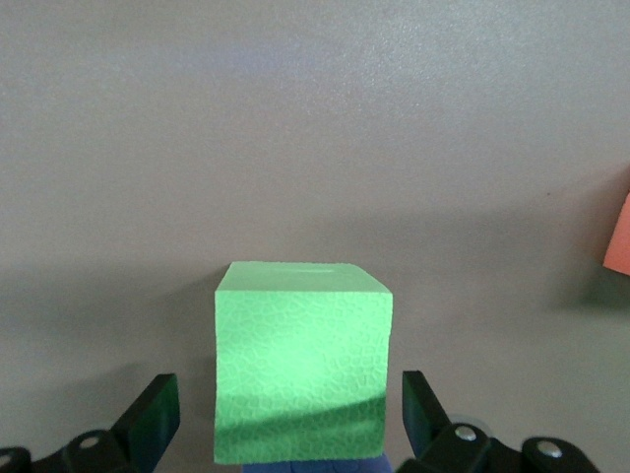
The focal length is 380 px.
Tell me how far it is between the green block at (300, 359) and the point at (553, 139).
about 6.5 inches
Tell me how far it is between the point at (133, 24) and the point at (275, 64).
about 2.4 inches
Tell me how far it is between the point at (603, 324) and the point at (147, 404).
about 9.3 inches
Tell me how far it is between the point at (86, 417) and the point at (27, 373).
about 1.4 inches
